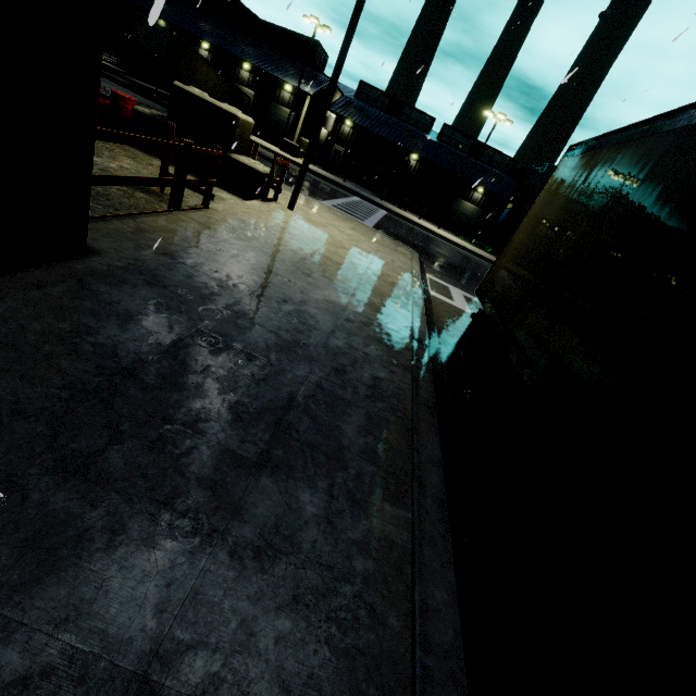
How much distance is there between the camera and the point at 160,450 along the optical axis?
2.32 meters

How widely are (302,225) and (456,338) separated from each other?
208 inches

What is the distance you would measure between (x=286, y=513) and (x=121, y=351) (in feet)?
6.32

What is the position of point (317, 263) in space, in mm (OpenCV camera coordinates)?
(-654, -1780, 7348)

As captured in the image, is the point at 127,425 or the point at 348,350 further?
the point at 348,350

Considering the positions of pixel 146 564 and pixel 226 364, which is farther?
pixel 226 364

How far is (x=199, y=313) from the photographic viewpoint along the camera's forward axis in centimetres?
389

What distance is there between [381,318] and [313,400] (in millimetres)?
3119

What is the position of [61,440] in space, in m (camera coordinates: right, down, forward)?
(-1.73, 0.56, 2.10)

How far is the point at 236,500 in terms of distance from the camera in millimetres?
2252

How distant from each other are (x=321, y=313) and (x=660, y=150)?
416 cm

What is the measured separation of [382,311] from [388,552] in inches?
184

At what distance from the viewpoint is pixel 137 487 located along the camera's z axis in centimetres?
206

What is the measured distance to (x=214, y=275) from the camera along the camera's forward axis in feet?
15.9

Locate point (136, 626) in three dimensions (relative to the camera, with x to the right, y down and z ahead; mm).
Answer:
(-950, 1252, 1562)

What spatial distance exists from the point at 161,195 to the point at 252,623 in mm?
7943

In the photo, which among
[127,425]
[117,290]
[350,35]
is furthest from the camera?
[350,35]

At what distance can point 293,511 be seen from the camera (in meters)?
2.36

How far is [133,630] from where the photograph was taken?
1549mm

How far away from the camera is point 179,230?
570 cm

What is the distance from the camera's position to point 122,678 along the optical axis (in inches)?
55.9

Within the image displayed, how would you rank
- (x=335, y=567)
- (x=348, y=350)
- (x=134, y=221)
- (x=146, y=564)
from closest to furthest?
(x=146, y=564), (x=335, y=567), (x=348, y=350), (x=134, y=221)

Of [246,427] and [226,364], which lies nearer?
[246,427]
